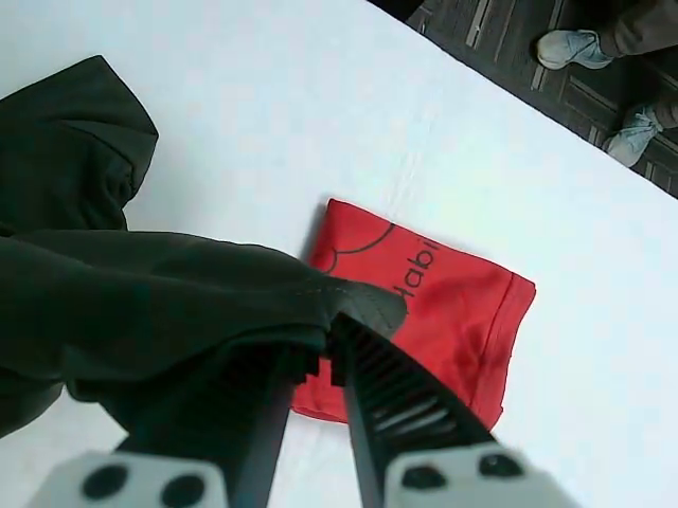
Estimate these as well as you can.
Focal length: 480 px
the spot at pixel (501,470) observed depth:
7.7 centimeters
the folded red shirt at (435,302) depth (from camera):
33.6 centimeters
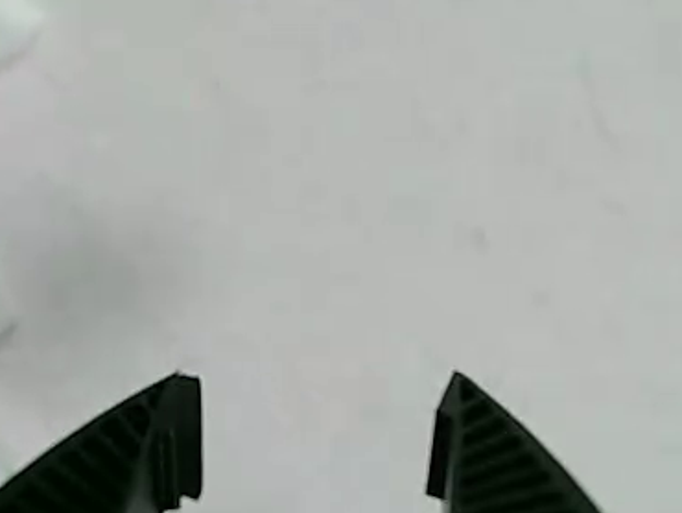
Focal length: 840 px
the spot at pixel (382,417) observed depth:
20.6 centimeters
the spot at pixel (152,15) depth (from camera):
19.0 centimeters
